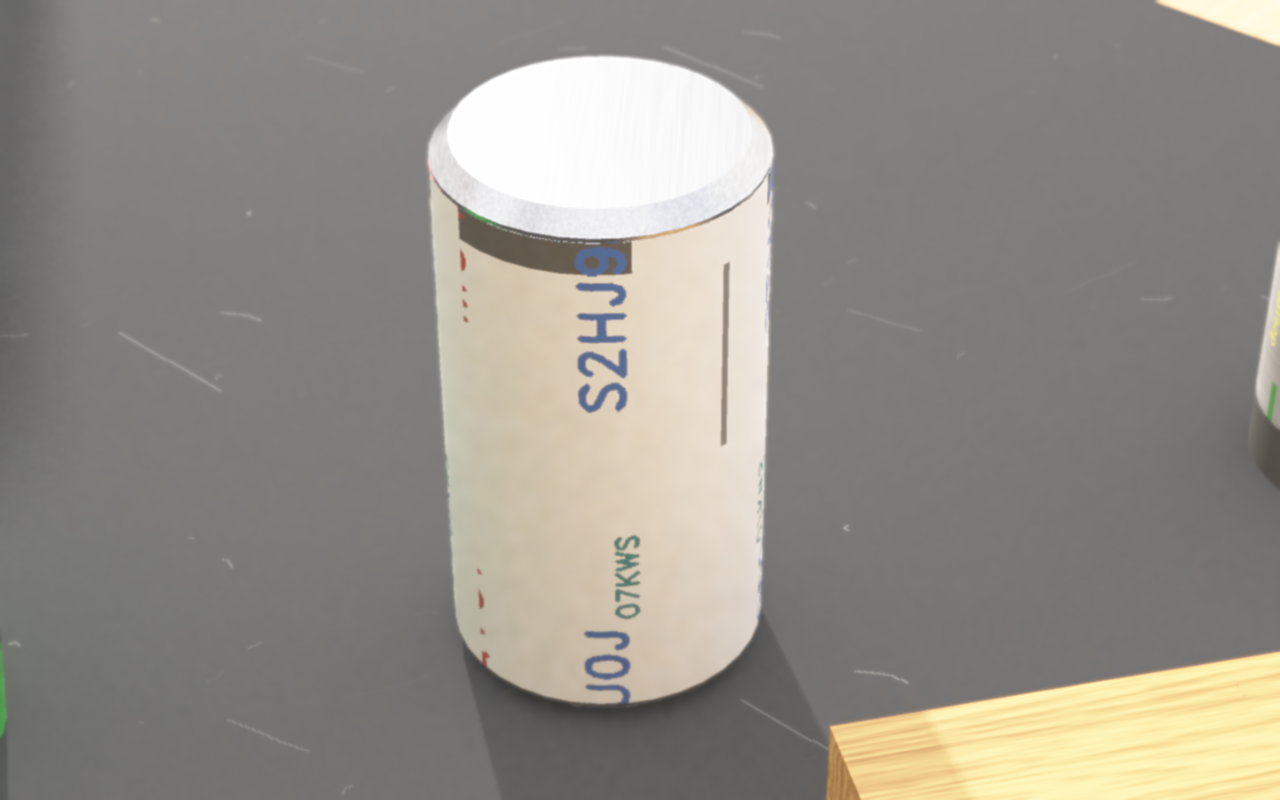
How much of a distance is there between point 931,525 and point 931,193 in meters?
0.148

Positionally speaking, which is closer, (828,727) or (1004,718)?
(1004,718)

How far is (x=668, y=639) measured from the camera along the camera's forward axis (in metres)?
0.528

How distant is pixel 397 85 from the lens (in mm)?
762

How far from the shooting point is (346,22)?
795mm

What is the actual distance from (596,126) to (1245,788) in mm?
171

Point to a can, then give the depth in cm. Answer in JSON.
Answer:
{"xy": [604, 375], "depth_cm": 48.6}

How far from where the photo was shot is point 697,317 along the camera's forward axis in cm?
48.5

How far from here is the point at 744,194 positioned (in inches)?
18.92

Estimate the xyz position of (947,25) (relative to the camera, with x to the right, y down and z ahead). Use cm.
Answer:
(9.4, -11.5, 79.1)

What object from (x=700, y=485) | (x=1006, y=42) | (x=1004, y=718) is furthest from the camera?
(x=1006, y=42)

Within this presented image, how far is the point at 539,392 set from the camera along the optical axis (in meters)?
0.491

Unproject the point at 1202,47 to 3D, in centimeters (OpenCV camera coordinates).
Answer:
(16.9, -10.6, 77.8)

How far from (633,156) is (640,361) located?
38mm

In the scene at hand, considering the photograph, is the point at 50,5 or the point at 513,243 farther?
the point at 50,5

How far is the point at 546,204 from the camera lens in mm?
471

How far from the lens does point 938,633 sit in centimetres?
56.0

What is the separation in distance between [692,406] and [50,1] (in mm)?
388
